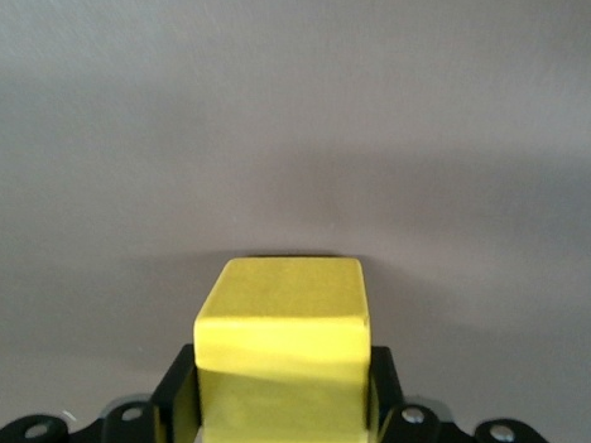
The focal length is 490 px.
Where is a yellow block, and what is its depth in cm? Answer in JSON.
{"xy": [283, 338], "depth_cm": 13.5}
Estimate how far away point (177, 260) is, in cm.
19.3
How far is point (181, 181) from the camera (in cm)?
18.6
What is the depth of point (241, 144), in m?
0.18
